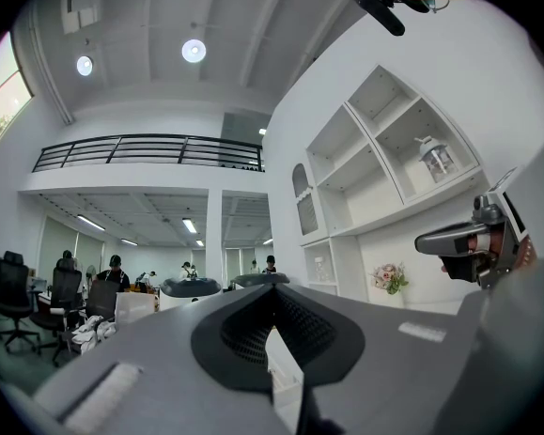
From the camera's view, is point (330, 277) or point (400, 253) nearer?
point (400, 253)

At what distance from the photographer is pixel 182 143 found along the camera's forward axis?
7.302 feet

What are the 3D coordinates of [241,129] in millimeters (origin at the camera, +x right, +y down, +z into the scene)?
(-871, -2569, 3688)

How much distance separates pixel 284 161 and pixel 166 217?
2935mm

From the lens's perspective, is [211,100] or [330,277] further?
[211,100]

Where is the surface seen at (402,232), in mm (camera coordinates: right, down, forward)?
(644, 74, 552)

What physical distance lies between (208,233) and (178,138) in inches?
79.85

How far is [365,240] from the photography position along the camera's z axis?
750 millimetres

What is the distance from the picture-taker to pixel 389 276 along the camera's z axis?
0.450m

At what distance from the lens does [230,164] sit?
2.589 metres

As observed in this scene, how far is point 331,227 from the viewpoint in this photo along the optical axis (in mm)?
742

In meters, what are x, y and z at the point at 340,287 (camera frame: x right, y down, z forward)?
(0.346, 0.356, 0.632)

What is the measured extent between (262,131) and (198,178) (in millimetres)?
2789

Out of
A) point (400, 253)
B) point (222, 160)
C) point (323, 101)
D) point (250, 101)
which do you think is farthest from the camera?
point (250, 101)

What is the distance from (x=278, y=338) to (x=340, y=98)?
1.686 metres

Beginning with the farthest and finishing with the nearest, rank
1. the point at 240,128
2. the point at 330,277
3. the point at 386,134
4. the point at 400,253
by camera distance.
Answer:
the point at 240,128 > the point at 330,277 > the point at 400,253 > the point at 386,134

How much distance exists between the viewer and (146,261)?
13.319 ft

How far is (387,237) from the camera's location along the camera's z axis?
0.627 meters

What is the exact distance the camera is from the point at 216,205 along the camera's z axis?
193.9 cm

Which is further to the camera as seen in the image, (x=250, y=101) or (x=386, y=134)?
(x=250, y=101)

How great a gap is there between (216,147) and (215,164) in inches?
16.54

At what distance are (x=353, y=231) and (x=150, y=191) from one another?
2630mm

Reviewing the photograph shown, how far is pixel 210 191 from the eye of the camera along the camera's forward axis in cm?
198.0
